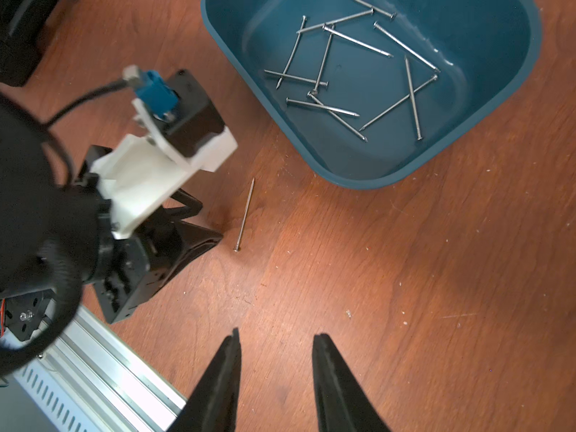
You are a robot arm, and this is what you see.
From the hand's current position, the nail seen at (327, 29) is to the right.
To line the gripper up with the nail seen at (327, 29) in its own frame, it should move 4.6 centimeters right and 13.3 centimeters up.
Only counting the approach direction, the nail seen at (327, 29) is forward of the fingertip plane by 23.2 centimeters.
